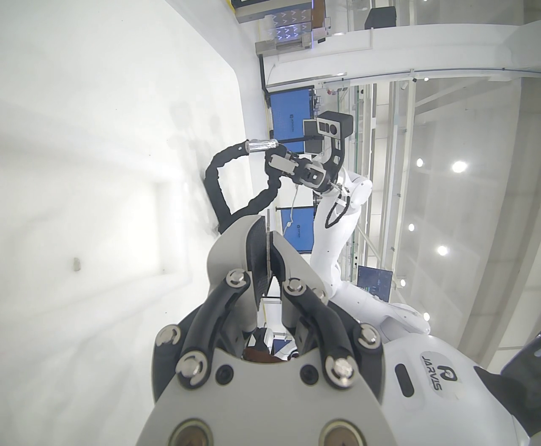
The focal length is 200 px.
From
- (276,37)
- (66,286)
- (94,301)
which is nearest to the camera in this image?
(66,286)

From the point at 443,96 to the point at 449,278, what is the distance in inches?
135.20

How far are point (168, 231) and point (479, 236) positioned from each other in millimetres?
4703

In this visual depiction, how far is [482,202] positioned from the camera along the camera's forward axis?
3071mm

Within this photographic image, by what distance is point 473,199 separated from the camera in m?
3.199

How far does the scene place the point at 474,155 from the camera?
3109 mm

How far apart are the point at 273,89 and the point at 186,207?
4145 millimetres

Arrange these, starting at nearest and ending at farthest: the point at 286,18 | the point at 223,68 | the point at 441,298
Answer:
the point at 223,68
the point at 286,18
the point at 441,298

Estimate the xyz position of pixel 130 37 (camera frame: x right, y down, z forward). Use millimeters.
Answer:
(-175, -250, 239)

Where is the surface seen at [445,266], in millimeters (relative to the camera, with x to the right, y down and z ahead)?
(3490, 705, 3749)

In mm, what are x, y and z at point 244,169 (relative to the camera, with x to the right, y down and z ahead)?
(-73, -214, 711)

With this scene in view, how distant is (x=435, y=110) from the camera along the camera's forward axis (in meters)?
3.613

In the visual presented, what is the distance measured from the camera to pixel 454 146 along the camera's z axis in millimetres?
3387

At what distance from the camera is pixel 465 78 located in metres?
3.027

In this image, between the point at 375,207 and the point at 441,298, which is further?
the point at 375,207

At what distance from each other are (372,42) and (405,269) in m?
4.497

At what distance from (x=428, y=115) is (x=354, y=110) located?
141.4cm

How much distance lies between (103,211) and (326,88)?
14.152 ft

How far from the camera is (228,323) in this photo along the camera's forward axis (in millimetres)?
85

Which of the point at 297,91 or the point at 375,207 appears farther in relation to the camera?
the point at 375,207

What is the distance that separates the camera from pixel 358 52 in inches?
118.48

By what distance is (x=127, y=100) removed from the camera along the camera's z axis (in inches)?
9.41

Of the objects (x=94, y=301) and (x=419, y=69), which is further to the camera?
(x=419, y=69)
